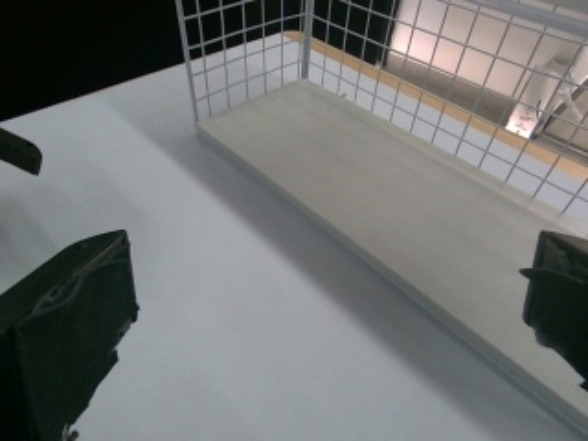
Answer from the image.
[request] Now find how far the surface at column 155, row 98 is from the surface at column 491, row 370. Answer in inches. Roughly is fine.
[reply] 17 inches
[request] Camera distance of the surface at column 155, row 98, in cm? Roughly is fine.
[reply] 46 centimeters
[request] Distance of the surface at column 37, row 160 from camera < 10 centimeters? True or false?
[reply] false
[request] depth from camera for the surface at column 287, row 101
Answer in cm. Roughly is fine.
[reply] 43 centimeters
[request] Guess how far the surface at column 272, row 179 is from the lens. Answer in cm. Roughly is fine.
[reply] 34 centimeters
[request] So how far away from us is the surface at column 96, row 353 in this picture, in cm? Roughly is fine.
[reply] 7 centimeters
